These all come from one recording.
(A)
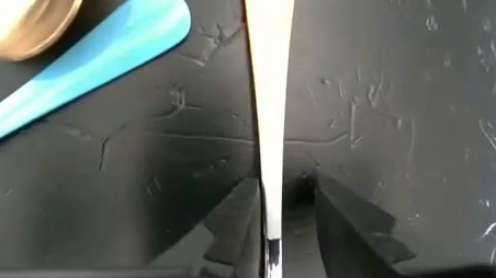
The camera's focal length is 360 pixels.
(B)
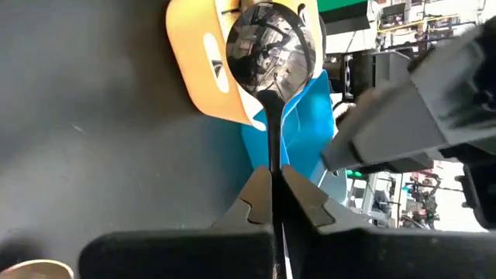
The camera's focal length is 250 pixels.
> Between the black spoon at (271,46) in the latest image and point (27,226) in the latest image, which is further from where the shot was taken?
Point (27,226) in the latest image
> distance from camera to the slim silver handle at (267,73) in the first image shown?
10.7 cm
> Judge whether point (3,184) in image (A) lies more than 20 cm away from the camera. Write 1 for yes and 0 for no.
0
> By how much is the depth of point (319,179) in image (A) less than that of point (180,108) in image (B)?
15.6 cm
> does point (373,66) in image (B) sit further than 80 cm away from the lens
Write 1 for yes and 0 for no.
0
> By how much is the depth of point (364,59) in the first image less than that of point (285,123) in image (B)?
34.1 cm
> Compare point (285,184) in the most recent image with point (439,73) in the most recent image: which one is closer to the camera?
Point (285,184) in the most recent image
